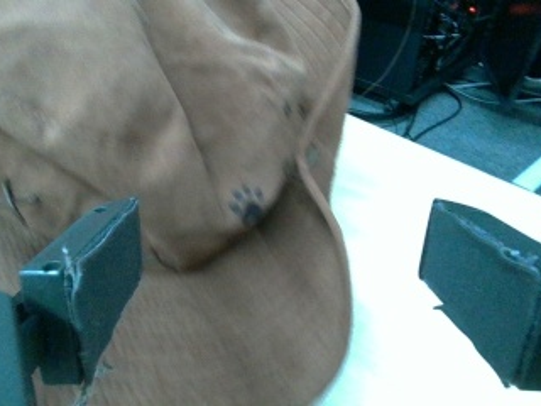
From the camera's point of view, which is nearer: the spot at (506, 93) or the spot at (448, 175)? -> The spot at (448, 175)
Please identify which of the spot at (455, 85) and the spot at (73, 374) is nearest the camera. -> The spot at (73, 374)
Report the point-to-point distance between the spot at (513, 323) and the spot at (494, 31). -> Approx. 198 cm
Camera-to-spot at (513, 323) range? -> Approx. 7 cm
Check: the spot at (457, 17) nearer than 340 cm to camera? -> Yes
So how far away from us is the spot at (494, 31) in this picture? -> Approx. 165 cm
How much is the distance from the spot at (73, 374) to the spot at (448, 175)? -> Approx. 44 cm
